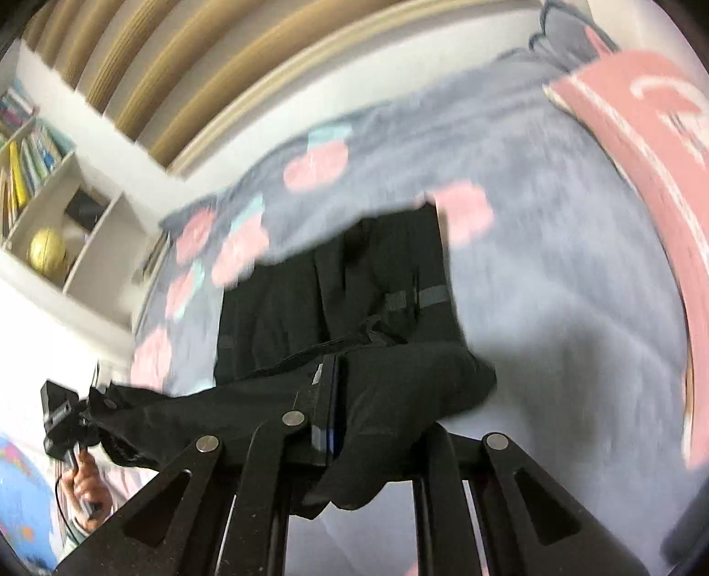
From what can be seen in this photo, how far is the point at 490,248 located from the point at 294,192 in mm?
540

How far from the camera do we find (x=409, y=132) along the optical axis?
57.8 centimetres

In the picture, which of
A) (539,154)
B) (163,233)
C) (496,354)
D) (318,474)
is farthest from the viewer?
(163,233)

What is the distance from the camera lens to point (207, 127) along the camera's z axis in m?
0.726

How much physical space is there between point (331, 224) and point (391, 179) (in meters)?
0.157

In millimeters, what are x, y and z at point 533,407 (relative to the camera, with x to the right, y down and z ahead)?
(199, 131, 247)

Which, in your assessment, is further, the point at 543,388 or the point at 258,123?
the point at 258,123

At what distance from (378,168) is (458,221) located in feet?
0.831

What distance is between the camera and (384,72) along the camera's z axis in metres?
0.617

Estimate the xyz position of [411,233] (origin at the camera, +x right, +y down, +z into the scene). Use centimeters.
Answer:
(8.9, -8.6, 43.0)

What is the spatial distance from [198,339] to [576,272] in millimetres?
818

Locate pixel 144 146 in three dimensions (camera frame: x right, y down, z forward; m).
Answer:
(-0.794, -0.547, 0.747)

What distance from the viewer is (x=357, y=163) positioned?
637 millimetres

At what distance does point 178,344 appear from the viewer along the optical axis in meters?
0.720

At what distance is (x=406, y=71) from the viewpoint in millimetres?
606

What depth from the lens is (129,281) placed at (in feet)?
3.548

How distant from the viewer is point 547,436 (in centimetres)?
22.0

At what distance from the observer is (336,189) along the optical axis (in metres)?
0.634

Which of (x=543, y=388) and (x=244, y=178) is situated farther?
(x=244, y=178)

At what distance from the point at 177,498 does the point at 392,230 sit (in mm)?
443

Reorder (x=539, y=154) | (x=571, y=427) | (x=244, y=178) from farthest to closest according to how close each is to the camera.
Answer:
(x=244, y=178), (x=539, y=154), (x=571, y=427)

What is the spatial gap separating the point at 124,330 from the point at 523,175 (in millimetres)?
1358

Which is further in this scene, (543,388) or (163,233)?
(163,233)
